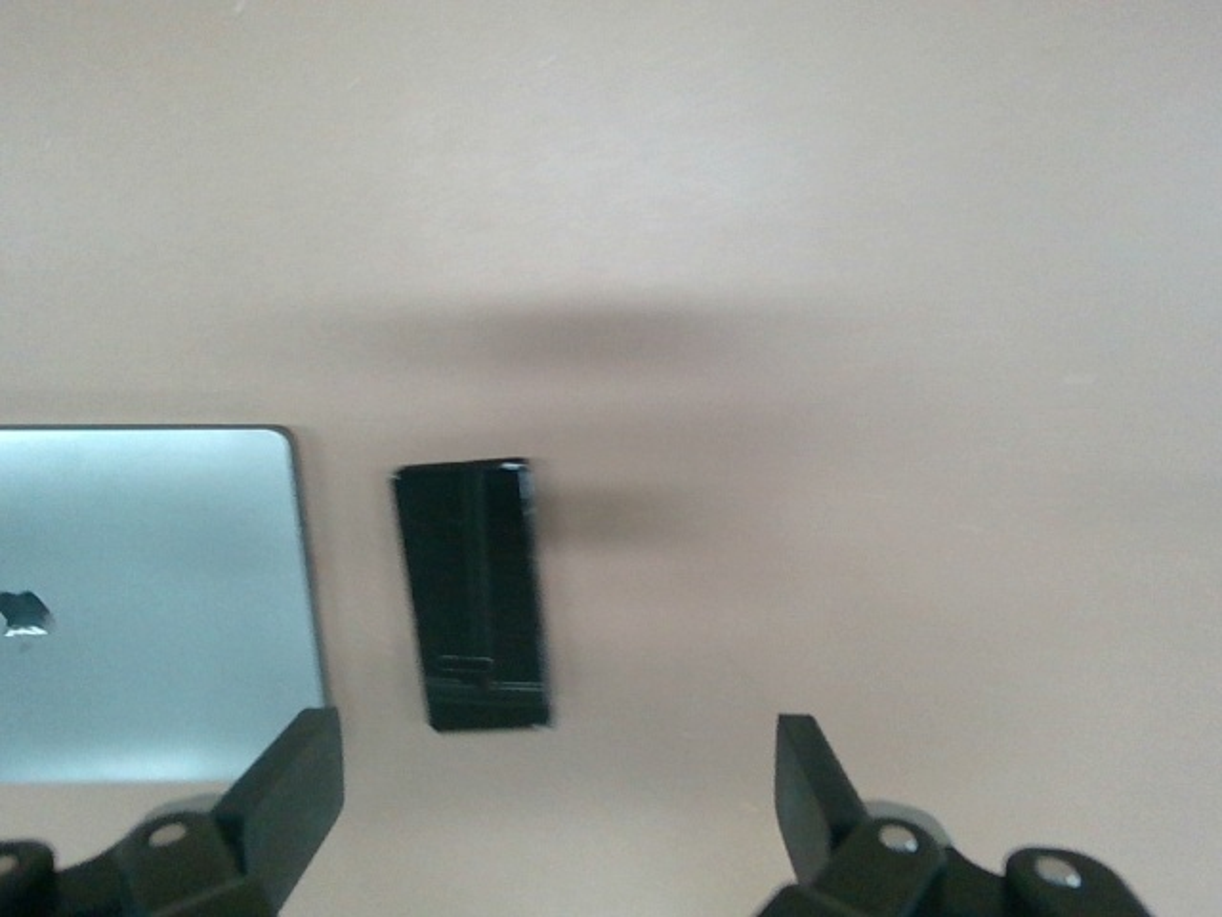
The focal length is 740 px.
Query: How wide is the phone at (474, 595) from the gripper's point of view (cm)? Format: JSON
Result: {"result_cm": 6.8}
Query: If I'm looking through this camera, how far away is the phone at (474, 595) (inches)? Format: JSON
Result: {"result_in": 15.8}
